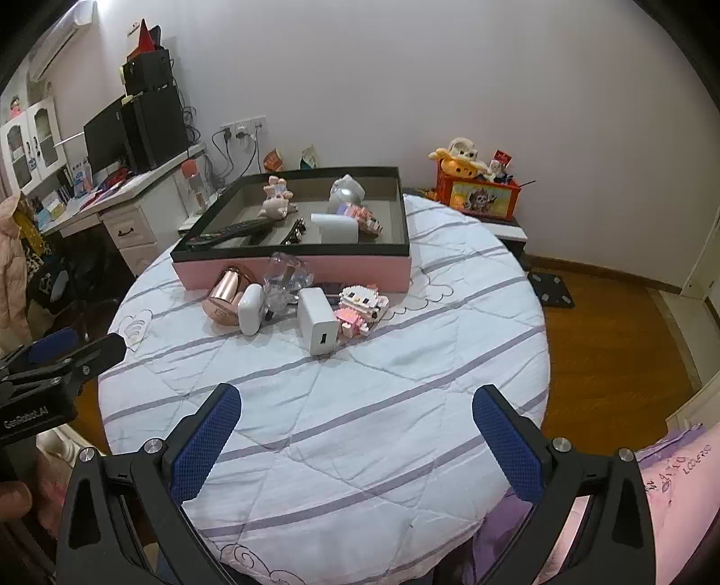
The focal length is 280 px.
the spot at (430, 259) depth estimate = 33 centimeters
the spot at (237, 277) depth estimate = 28 centimeters
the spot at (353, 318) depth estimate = 25 centimeters
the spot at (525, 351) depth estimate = 23 centimeters
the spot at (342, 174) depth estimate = 42 centimeters
